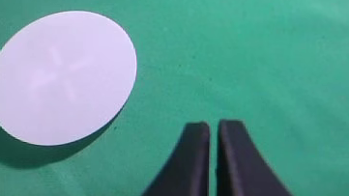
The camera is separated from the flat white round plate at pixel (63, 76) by 38 cm.
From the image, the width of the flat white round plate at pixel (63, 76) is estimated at 12 cm.
